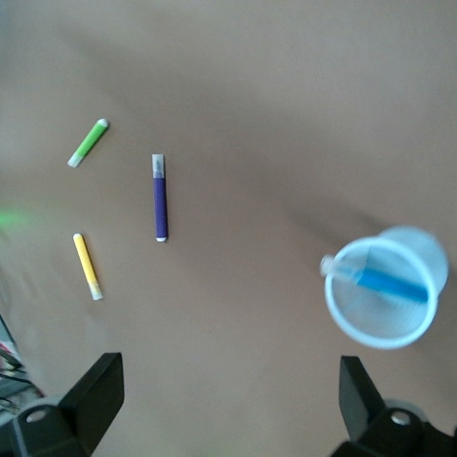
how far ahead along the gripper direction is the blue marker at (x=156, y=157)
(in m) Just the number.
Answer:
0.404
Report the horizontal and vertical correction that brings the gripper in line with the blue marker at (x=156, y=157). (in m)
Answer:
left: 0.139, up: 0.122
